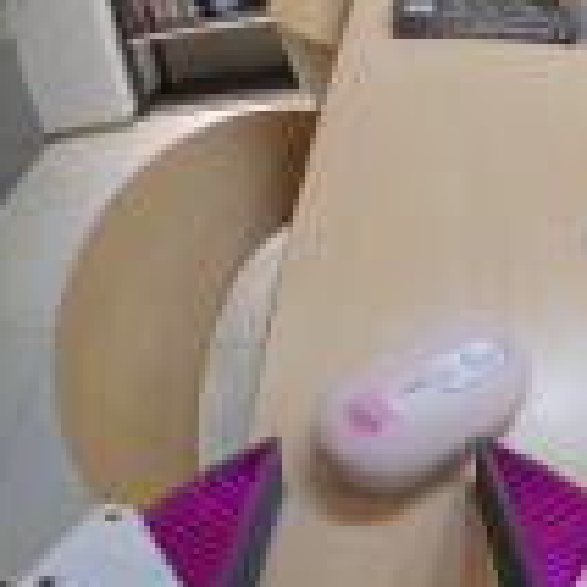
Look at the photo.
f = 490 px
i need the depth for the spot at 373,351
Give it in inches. 9.8 in
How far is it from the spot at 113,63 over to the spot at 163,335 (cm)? 212.7 cm
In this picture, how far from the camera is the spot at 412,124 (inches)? 15.4 in
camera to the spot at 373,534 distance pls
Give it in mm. 186 mm
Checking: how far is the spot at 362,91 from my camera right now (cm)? 44.9 cm
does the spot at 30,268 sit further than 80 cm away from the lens Yes
